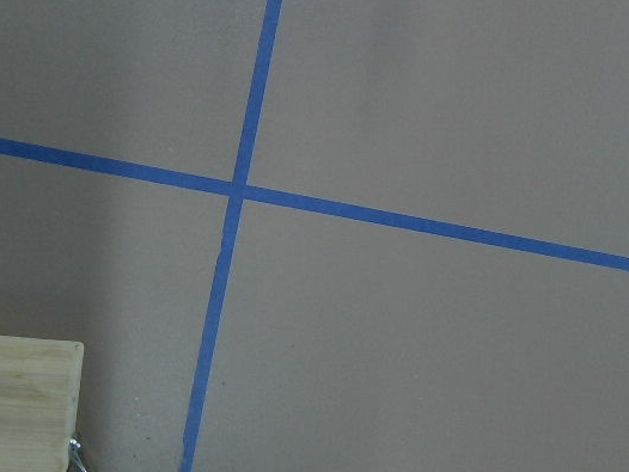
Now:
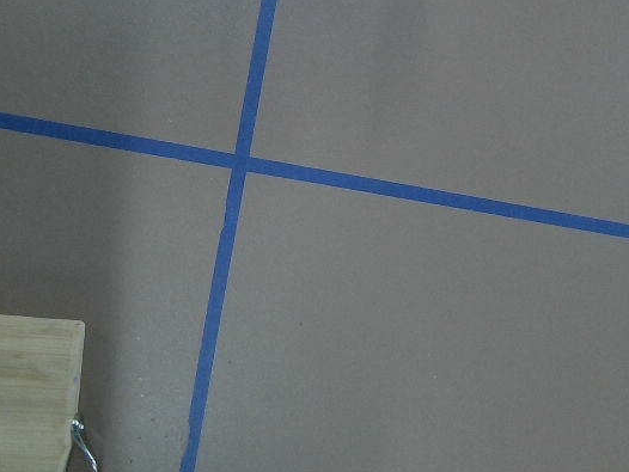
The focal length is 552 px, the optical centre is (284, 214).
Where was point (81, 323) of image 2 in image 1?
[81, 344]
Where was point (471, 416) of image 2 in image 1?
[455, 436]
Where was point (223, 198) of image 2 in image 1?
[220, 225]
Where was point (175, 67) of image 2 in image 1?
[175, 98]
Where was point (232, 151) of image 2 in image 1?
[230, 179]
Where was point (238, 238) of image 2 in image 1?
[234, 263]
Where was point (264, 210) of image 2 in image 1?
[260, 237]
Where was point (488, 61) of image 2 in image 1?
[476, 96]
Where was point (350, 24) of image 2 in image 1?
[346, 59]
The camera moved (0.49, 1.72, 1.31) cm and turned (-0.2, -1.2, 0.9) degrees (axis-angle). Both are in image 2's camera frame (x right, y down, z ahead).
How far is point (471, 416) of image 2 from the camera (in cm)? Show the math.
In image 1: (455, 436)
Lens distortion: small
Corrected for the turn = (455, 436) rotated by (0.2, 1.2, -0.9) degrees = (471, 432)
Disparity in y = 432 - 416 = 16 px
Pixels from centre = 432 - 214 = 218 px
Depth = (focal length * move down - pixels from centre * move ahead) / disparity = (552 * 1.72 - 218 * 1.31) / 16 = (949.44 - 285.58) / 16 = 663.86 / 16 = 41.5 cm
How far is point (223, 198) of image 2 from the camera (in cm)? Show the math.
In image 1: (220, 225)
Lens distortion: small
Corrected for the turn = (220, 225) rotated by (0.2, 1.2, -0.9) degrees = (232, 224)
Disparity in y = 224 - 198 = 26 px
Pixels from centre = 224 - 214 = 10 px
Depth = (focal length * move down - pixels from centre * move ahead) / disparity = (552 * 1.72 - 10 * 1.31) / 26 = (949.44 - 13.1) / 26 = 936.34 / 26 = 36.0 cm
